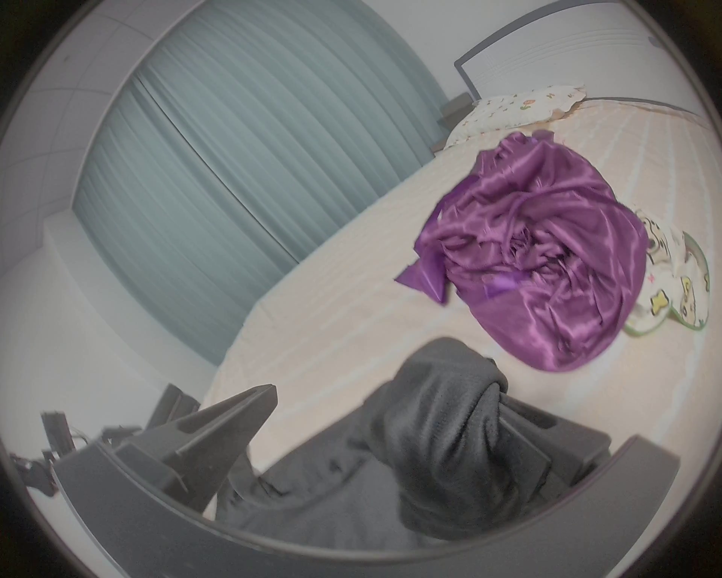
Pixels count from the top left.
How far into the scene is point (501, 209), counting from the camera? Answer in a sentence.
I'd say 0.162 meters.
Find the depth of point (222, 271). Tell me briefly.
Roughly 1.409 meters from the viewpoint.
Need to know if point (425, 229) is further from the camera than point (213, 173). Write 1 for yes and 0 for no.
0
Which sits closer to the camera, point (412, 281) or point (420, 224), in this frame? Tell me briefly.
Point (412, 281), by the look of it.
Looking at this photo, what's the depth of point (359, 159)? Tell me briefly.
Roughly 1.199 meters.
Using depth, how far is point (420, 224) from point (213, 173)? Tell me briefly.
1.496 meters or so.
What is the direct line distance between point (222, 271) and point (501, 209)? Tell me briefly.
About 1.794 meters, straight-line.
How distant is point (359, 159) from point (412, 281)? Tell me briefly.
Close to 1.261 meters.
